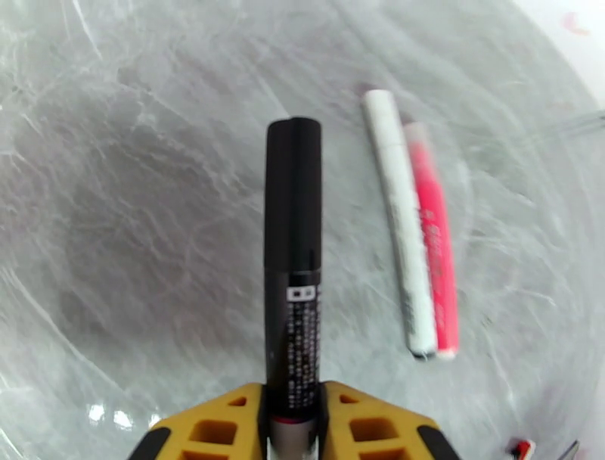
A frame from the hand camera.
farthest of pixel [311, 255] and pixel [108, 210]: pixel [108, 210]
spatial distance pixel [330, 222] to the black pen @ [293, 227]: 8 cm
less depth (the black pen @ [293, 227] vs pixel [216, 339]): the black pen @ [293, 227]
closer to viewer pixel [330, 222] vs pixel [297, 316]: pixel [297, 316]
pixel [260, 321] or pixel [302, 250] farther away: pixel [260, 321]
